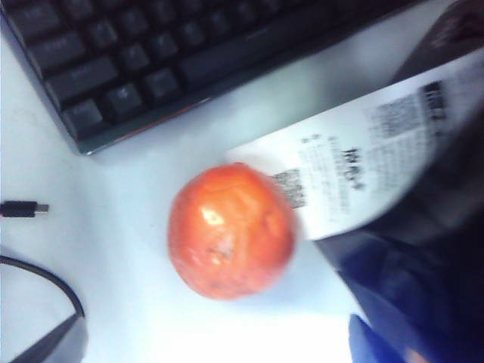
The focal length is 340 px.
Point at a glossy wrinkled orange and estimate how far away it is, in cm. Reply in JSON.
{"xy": [231, 228], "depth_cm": 17.4}
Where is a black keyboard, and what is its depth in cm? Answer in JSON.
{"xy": [119, 66], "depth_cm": 20.6}
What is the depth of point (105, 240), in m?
0.224
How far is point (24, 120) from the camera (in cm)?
21.8
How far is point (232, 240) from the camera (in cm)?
17.4
